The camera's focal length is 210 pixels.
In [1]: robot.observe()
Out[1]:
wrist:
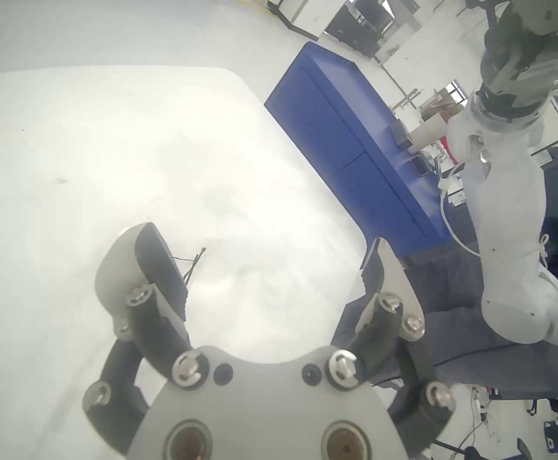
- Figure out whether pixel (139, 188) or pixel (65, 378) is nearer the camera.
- pixel (65, 378)
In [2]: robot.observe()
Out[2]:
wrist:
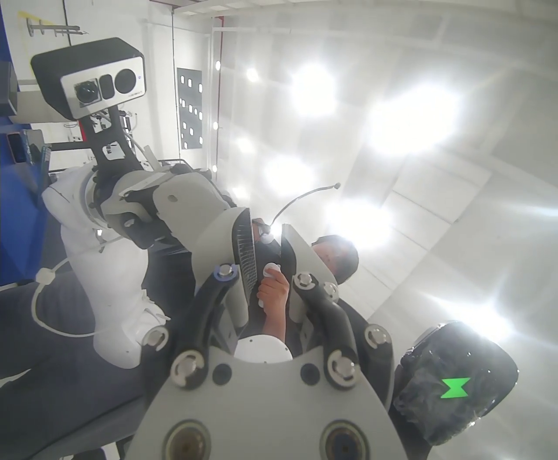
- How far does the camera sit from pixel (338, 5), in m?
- 3.50m
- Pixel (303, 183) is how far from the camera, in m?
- 5.42m
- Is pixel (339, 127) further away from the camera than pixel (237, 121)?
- nope
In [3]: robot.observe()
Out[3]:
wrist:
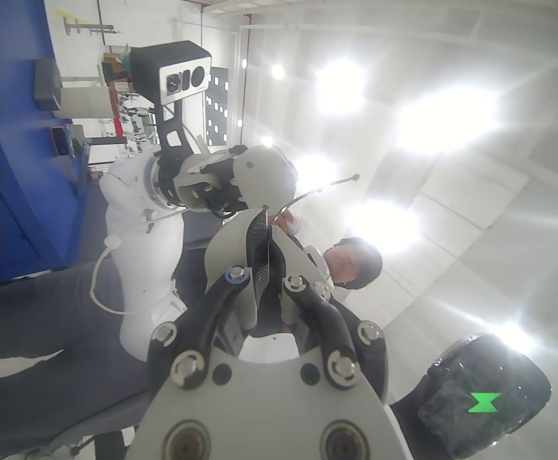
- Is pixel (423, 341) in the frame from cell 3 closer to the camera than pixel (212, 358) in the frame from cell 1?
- nope
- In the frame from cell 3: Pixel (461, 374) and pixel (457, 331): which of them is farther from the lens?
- pixel (457, 331)
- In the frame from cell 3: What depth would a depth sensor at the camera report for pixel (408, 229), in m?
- 4.49m
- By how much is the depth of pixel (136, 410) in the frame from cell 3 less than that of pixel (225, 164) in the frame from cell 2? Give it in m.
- 6.68m
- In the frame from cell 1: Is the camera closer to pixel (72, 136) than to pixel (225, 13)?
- yep
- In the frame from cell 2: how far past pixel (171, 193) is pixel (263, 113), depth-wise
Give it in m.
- 5.32m
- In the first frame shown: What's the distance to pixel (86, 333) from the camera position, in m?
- 0.19m
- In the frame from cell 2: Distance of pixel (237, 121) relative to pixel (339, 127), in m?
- 3.18m
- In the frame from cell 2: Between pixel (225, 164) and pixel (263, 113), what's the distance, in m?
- 2.32m
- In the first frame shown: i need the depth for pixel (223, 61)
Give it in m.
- 1.84m
